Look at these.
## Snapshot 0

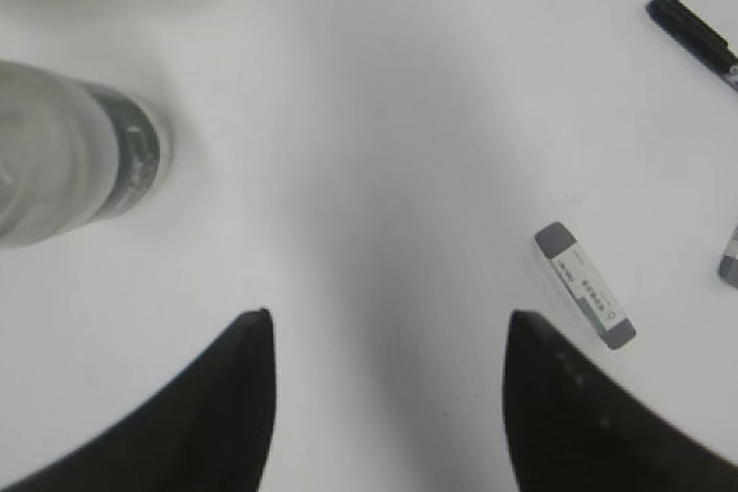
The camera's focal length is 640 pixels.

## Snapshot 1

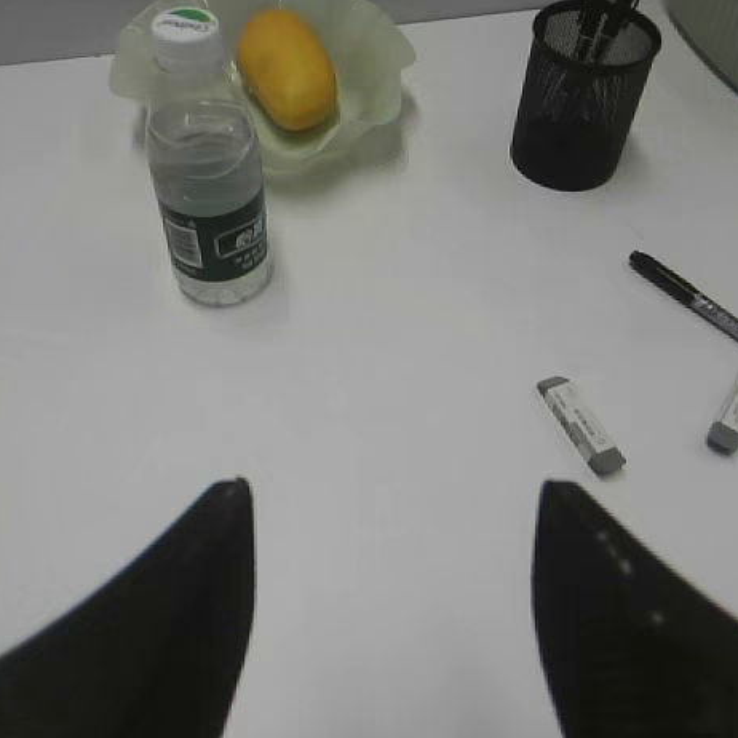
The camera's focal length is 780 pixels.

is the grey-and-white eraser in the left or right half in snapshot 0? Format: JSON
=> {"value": "right"}
